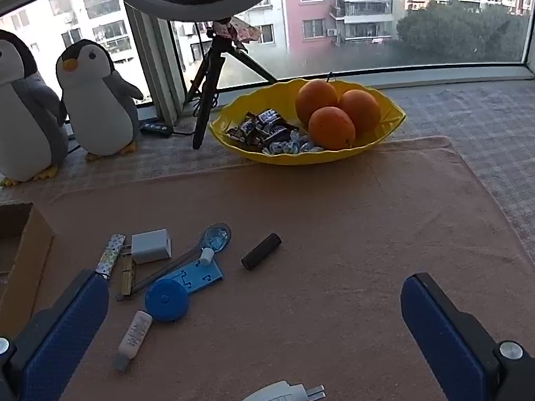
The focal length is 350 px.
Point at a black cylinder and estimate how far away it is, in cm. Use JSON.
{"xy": [261, 250], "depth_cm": 39.6}
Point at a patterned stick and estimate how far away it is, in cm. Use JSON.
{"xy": [112, 253], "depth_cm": 42.2}
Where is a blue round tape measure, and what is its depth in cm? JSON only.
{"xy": [166, 300], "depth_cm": 35.5}
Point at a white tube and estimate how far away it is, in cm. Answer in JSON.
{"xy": [133, 339], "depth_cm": 32.0}
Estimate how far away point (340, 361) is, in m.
0.29
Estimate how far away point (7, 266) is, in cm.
42.1
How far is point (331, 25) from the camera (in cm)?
61.4
